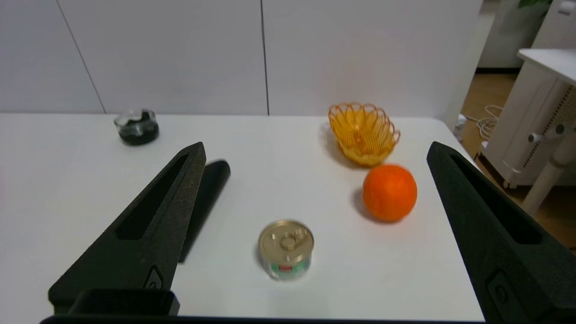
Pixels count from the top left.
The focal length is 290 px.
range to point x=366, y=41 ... 57.5 cm
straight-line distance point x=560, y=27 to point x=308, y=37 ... 131.7 cm
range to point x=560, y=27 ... 122.2 cm
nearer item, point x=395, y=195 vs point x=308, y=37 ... point x=395, y=195
